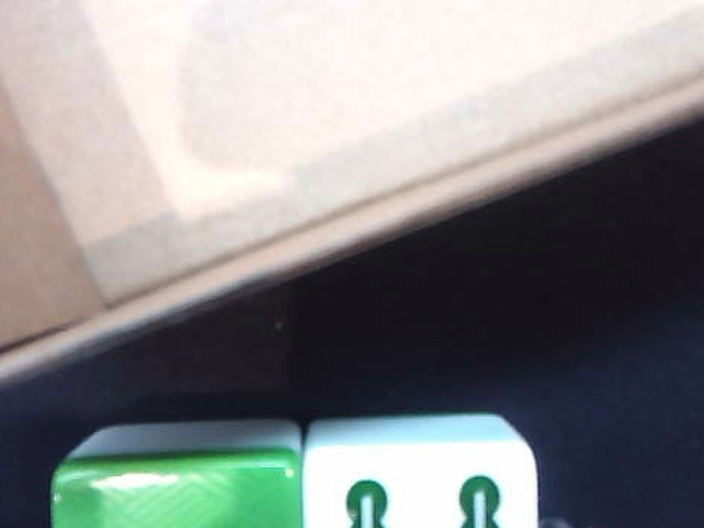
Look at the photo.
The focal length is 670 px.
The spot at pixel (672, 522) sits 11.3 cm from the camera.
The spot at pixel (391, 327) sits 10.9 cm from the camera.
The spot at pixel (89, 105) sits 10.6 cm from the camera.
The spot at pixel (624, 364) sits 11.1 cm from the camera.
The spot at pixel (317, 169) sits 10.8 cm from the camera.
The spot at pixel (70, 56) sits 10.5 cm from the camera.
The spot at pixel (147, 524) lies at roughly 8.5 cm from the camera.
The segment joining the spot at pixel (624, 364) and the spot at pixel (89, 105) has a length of 9.5 cm.
